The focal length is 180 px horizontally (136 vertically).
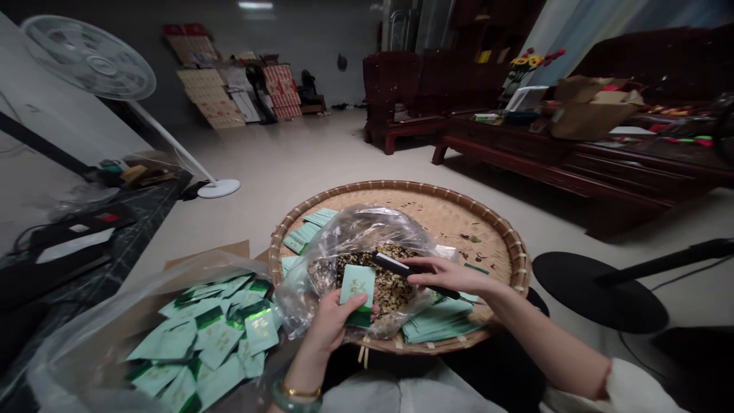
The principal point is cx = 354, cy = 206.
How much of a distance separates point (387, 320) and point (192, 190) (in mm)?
2125

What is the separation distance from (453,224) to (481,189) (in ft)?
4.201

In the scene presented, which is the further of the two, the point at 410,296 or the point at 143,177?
the point at 143,177

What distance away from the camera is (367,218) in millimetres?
524

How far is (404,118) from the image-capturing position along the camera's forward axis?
5.974ft

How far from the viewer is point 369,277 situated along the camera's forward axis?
1.015 feet

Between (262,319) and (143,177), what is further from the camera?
(143,177)

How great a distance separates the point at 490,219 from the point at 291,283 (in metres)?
0.598

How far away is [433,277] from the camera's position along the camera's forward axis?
280mm

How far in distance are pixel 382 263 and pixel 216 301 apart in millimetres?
500

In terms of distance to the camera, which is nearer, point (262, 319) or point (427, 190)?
point (262, 319)

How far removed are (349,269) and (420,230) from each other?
22.1 cm

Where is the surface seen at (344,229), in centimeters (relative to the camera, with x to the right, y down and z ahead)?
(-2.9, 8.6, 49.5)

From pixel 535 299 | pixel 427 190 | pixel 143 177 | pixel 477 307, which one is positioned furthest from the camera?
pixel 143 177

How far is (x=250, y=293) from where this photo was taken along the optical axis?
49.1 centimetres

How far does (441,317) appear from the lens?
343mm

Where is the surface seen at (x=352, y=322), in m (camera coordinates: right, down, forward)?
(-0.002, 0.252, 0.291)

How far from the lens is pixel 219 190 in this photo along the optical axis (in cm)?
163.5

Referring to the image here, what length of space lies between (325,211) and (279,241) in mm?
229

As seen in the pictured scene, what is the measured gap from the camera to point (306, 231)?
0.587 m

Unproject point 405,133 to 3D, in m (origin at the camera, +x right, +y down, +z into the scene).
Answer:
(0.544, -1.030, 1.912)

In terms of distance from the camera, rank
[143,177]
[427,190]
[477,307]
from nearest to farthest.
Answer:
[477,307]
[427,190]
[143,177]

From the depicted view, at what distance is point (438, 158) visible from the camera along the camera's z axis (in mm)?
1752
